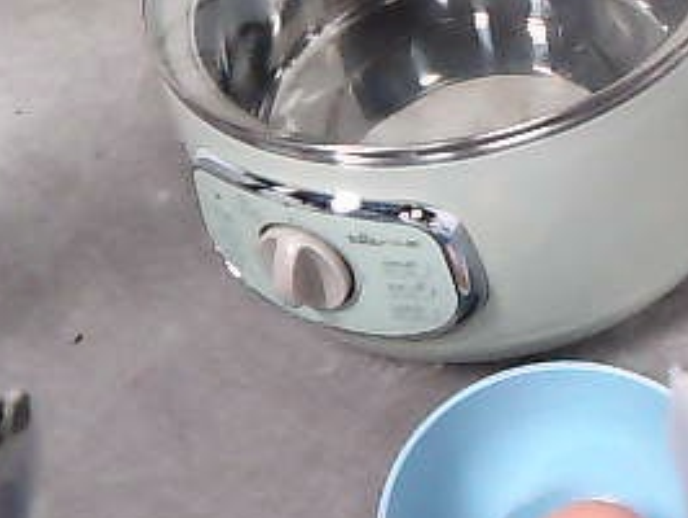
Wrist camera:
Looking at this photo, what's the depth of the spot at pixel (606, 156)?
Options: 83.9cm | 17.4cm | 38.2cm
38.2cm

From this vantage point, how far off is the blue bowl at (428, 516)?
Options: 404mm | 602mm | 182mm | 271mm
404mm

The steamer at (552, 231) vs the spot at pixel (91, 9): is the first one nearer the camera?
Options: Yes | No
Yes

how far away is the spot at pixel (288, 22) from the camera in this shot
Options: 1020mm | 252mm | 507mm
507mm

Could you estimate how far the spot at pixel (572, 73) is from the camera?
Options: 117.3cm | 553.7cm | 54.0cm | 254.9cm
54.0cm

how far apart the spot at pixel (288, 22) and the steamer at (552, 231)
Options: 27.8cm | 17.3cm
17.3cm

